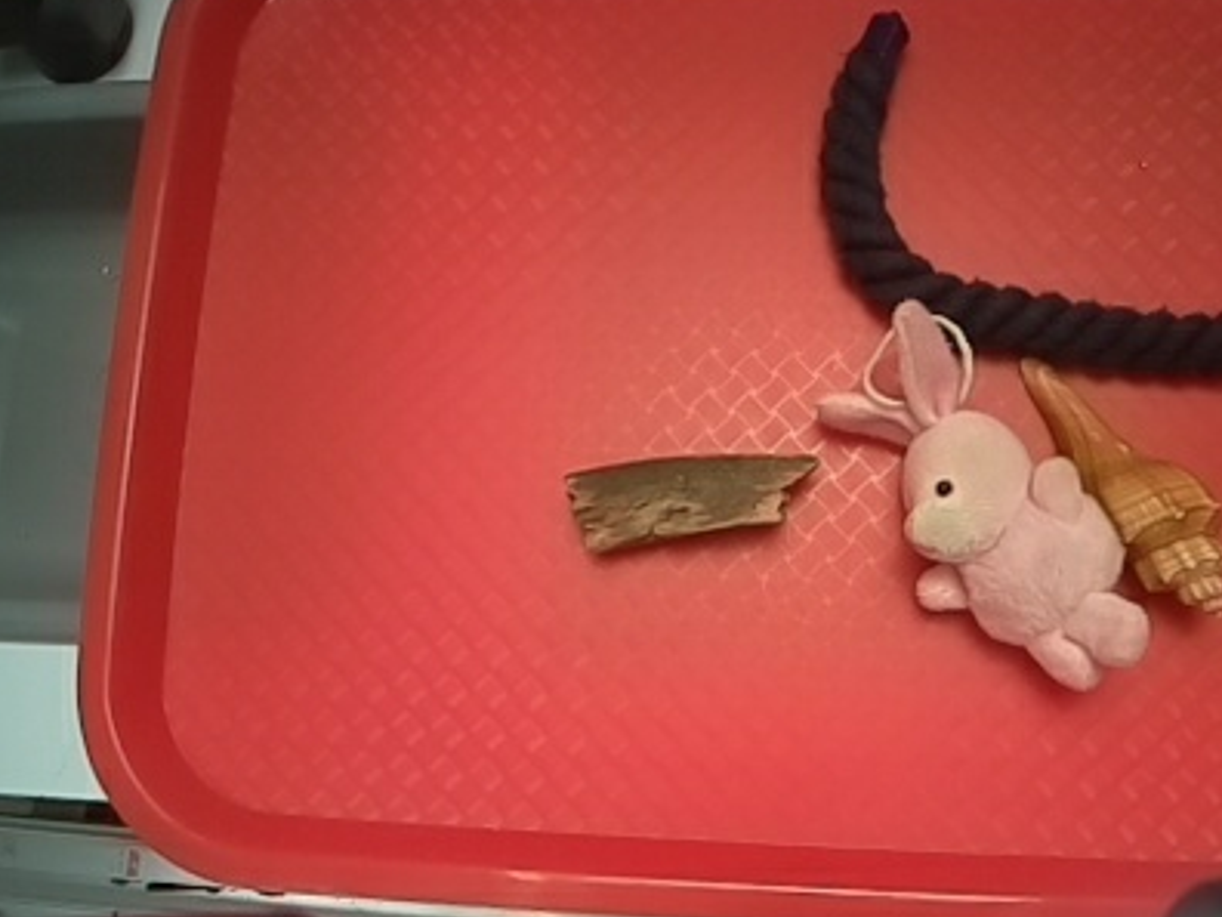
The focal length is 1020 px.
Is the wood chip more than 4 centimeters wide, edge to edge? Reply YES or NO.
NO
The red tray and the pink plush bunny: which one is nearer to the camera?
the pink plush bunny
The wood chip located at x=692, y=504 and the tan cone-shaped shell located at x=1134, y=498: distance? A rough figure will do.
about 12 centimeters
What's the range from the camera to the tan cone-shaped shell? A rough figure will do.
about 26 centimeters
From where this photo was taken, how far away is the wood chip? A rough figure will do.
about 27 centimeters
Please tell me how long the wood chip is. A rough figure will do.
about 7 centimeters
How far is the red tray located at x=408, y=226 from the pink plush bunny located at x=1010, y=526? A rough figure will do.
about 20 centimeters
